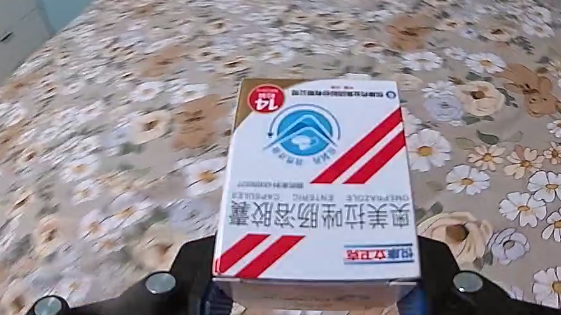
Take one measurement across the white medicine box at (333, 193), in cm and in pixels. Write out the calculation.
Real size ≈ 4.6 cm
Opposite edges: (222, 193), (412, 193)
Size in pixels = 412 − 222 = 190 px
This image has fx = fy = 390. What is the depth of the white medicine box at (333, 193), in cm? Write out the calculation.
Distance = focal length × real size ÷ size in pixels = 390 × 4.6 ÷ 190 = 9.4 cm
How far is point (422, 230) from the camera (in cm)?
42.3
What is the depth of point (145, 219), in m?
0.496
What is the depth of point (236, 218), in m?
0.088
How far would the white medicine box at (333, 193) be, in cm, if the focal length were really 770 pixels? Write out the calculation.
Distance = focal length × real size ÷ size in pixels = 770 × 4.6 ÷ 190 = 18.6 cm
